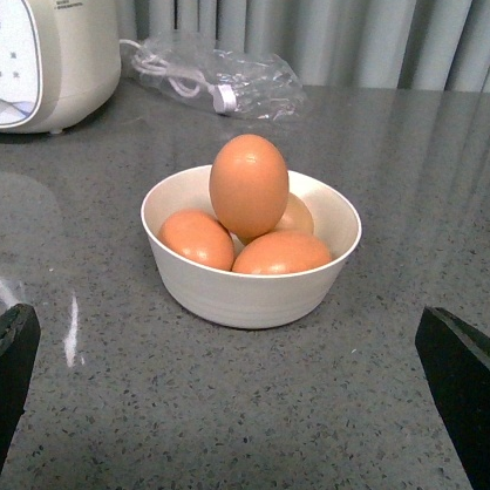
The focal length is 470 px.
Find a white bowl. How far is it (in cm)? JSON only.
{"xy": [225, 297], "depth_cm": 22.3}
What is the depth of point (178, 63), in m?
0.602
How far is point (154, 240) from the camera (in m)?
0.235
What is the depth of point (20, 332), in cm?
9.1
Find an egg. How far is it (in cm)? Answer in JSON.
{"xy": [249, 179], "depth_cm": 23.3}
